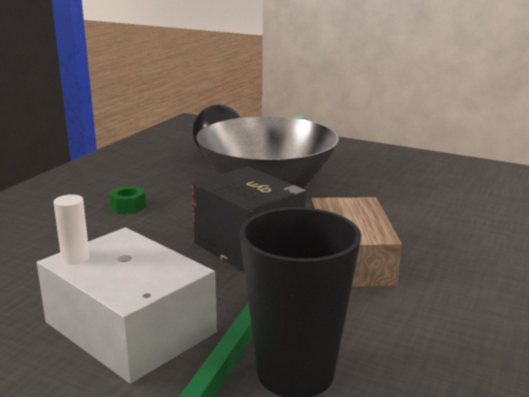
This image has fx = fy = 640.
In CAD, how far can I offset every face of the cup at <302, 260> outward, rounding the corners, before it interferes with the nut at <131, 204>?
About 0.263 m

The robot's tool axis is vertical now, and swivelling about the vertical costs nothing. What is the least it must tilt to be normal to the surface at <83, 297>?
About 89°

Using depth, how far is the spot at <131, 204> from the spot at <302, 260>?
About 0.336 m

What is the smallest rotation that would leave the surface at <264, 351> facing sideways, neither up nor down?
About 6°

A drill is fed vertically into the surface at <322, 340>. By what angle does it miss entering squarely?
About 84°

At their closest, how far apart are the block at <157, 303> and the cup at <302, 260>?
About 0.040 m

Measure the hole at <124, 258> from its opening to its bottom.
About 0.005 m

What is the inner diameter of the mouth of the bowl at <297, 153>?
About 0.152 m

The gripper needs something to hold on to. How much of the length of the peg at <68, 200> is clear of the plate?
About 0.045 m

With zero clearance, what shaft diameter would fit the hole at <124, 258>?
About 0.011 m

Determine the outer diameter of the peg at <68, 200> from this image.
About 0.019 m

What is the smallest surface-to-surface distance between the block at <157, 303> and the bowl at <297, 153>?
About 0.166 m

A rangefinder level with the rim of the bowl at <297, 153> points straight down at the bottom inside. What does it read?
About 0.053 m

